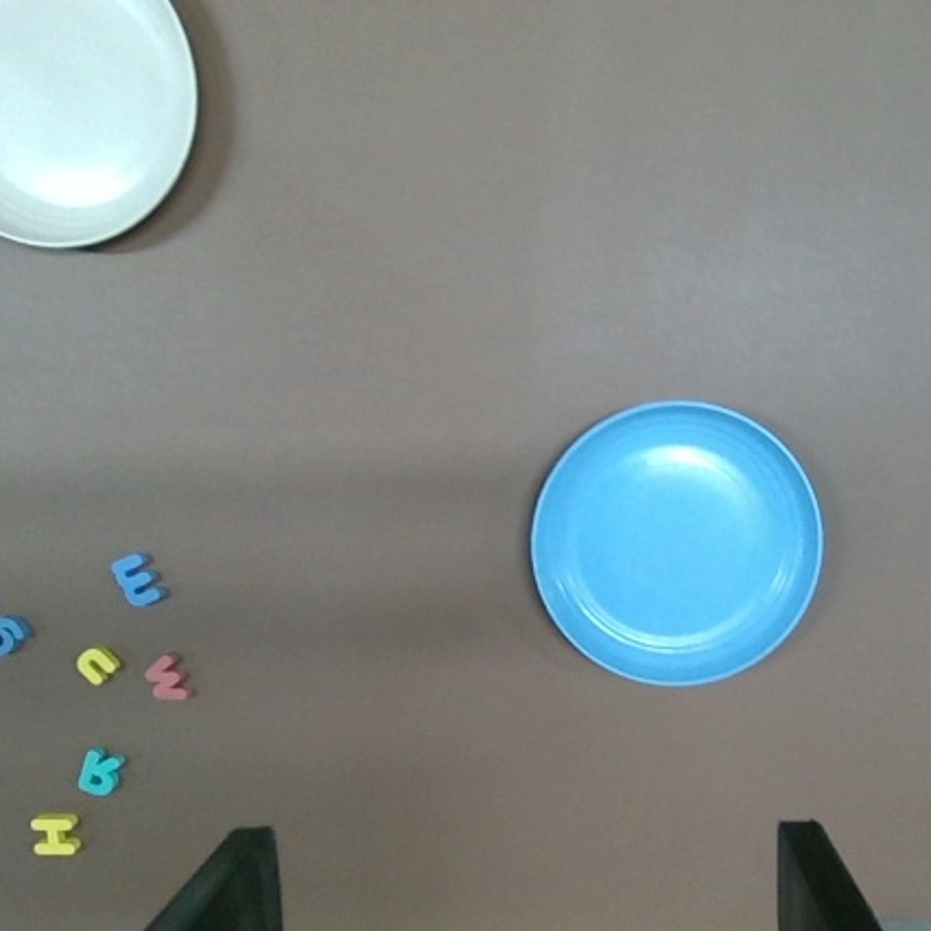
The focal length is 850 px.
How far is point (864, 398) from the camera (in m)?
0.578
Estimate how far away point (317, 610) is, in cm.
61.5
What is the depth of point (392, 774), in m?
0.637
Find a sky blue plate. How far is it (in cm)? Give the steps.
Pixel: (676, 523)
Endpoints: (532, 544), (822, 544)
Size in the image = 822 - 532 = 290 px
Real size ≈ 19.8 cm
Depth = focal length * real size / size in the image = 850 * 19.8 / 290 = 58.0 cm
